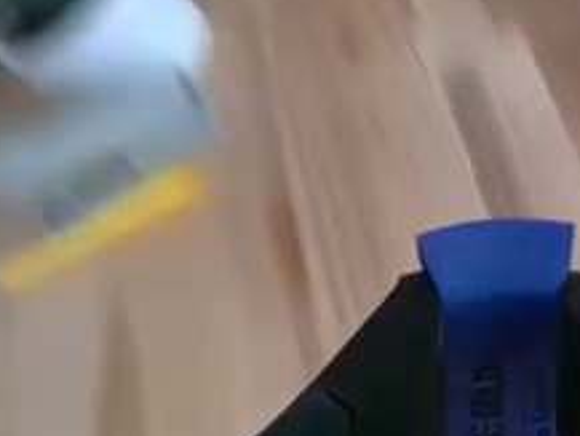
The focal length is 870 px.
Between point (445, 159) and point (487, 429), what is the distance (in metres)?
0.282

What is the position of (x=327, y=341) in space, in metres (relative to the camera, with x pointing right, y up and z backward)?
(0.017, -0.052, -0.372)

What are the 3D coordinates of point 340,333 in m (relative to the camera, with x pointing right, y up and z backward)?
(0.023, -0.048, -0.370)

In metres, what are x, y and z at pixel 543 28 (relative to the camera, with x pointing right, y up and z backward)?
(0.116, 0.086, -0.376)

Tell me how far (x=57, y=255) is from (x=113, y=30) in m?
0.127

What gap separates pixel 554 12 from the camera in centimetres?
37.7

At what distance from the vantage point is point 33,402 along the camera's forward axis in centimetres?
45.6

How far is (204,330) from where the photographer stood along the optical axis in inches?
16.30

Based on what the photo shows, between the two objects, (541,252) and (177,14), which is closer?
(541,252)

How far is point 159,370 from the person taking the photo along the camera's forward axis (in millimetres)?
418

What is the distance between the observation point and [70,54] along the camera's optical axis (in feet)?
1.512

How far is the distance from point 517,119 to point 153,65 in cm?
20.7

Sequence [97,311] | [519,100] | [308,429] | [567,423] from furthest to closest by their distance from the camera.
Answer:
1. [97,311]
2. [519,100]
3. [567,423]
4. [308,429]

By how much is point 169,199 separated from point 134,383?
9.7 centimetres

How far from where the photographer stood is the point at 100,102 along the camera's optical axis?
1.550 feet

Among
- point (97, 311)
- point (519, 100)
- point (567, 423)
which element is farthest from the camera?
point (97, 311)

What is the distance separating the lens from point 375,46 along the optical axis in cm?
43.2

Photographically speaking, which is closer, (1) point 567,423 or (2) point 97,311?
(1) point 567,423

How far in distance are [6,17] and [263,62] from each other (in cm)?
14.5

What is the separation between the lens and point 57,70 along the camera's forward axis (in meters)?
0.469

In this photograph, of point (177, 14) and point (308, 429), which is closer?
point (308, 429)

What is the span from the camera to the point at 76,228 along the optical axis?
1.616ft

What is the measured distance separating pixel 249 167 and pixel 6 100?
0.750 ft
